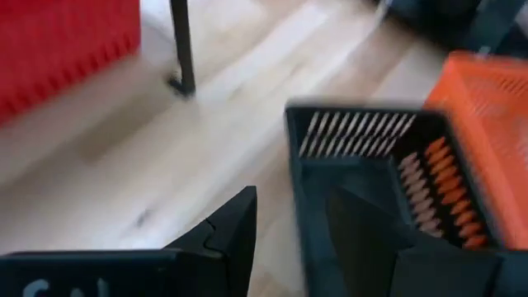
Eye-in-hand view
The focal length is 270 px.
**Question:** In the wrist camera's image, what's the vertical gap between the basket at pixel 481,89 and the gripper's pointing direction? Roughly is fine. Reply in plain English.
**Answer:** About 29 millimeters up.

**Question:** In image terms, is the basket at pixel 481,89 left of the end effector? Answer yes or no.
**Answer:** no

**Question:** if the hand moves 51 millimeters straight ahead, does it still fall short of the basket at pixel 481,89
Answer yes or no.
**Answer:** yes

